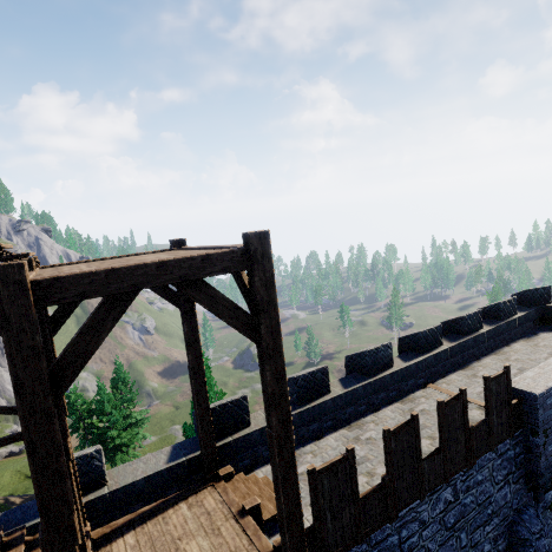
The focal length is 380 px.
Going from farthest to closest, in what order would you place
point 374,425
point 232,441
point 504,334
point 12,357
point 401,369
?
point 504,334 > point 401,369 > point 374,425 > point 232,441 > point 12,357

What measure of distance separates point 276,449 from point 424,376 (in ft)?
35.1

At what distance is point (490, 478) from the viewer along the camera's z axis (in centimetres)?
1091

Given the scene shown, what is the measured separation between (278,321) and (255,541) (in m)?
4.95

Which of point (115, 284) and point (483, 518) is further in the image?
point (483, 518)

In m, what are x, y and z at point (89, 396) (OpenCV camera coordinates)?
(-39.29, 25.40, 79.27)

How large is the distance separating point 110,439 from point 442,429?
1691 inches

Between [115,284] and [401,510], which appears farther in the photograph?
[401,510]

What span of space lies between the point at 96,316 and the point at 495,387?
10785 millimetres

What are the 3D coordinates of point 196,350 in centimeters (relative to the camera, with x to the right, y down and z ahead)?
(-190, 178, 898)

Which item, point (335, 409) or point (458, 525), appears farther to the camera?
point (335, 409)

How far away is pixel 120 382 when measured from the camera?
44.3 meters

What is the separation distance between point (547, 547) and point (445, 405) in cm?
640

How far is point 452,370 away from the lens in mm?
15618

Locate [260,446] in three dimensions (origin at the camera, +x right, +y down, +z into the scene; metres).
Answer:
(-0.47, 4.94, 11.03)

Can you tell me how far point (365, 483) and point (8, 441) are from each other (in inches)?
316

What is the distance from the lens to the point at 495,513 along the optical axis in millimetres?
11171

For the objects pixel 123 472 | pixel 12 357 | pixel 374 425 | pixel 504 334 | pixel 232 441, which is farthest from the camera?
pixel 504 334

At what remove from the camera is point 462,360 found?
15985 millimetres

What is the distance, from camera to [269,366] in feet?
18.0

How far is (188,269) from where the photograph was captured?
4836mm

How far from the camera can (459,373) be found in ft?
50.3

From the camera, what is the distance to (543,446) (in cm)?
1143
